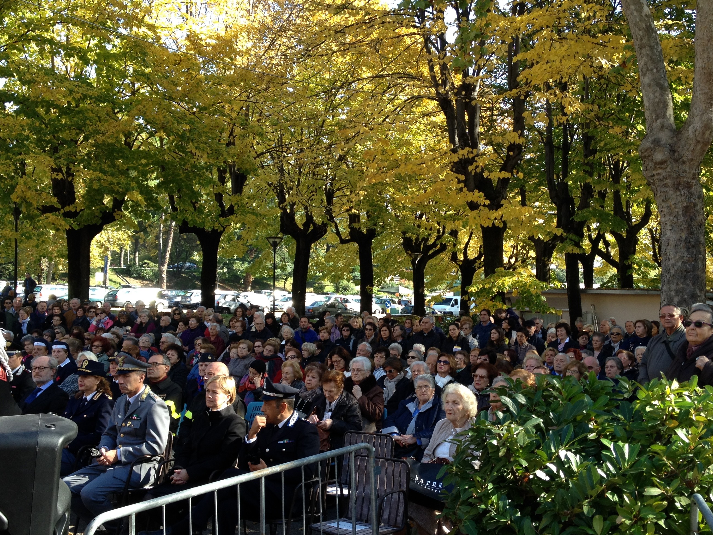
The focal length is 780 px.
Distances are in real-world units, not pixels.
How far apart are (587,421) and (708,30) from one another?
541 centimetres

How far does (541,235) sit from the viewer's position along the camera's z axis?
50.1 feet

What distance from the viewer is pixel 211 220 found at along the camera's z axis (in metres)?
24.5

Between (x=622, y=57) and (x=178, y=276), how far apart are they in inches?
2512

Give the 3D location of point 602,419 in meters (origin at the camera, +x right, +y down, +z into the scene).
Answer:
(1.32, 0.81, 4.12)

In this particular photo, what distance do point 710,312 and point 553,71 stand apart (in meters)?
6.35

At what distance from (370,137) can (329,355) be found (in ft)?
20.6

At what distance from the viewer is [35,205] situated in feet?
69.5

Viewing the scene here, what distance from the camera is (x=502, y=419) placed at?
13.8ft

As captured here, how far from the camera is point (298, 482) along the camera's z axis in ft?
20.5

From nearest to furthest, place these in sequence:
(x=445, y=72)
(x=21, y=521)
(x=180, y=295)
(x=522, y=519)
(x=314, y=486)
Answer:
(x=21, y=521) < (x=522, y=519) < (x=314, y=486) < (x=445, y=72) < (x=180, y=295)

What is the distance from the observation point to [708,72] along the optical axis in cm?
797

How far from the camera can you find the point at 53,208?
22.5 metres

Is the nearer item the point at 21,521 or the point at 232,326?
the point at 21,521

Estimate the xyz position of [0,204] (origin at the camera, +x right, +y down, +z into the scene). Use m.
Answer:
(-9.87, -1.73, 21.69)

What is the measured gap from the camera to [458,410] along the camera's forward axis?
622cm

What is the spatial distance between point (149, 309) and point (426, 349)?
9.04m

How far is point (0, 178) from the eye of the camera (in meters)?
20.5

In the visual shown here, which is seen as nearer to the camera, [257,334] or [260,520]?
[260,520]

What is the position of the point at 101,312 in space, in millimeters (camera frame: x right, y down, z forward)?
(-6757, 1189, 20625)

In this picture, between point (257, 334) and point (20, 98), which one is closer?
point (257, 334)

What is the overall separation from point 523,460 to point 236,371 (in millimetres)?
8356

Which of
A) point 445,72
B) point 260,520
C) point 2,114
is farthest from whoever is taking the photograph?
point 2,114
